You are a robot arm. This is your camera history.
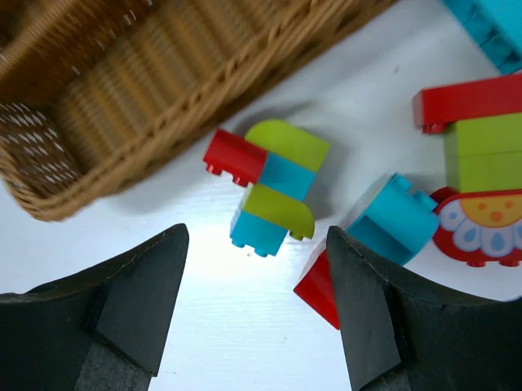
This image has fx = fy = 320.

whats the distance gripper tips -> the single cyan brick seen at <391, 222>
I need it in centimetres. About 6.7 centimetres.
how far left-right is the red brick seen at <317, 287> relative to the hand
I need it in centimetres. 3.3 centimetres right.
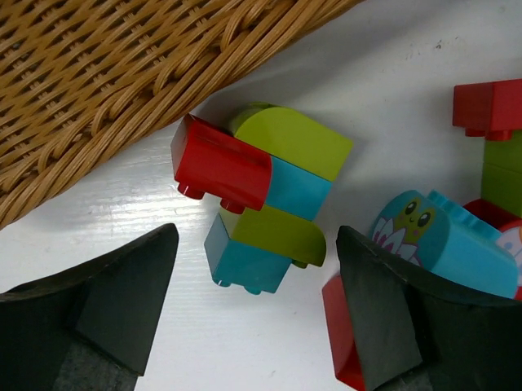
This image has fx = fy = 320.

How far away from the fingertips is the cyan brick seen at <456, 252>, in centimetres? About 8.1 centimetres.
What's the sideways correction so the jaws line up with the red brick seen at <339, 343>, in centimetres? 3.7 centimetres right.
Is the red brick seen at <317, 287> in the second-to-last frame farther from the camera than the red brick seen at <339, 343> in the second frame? Yep.
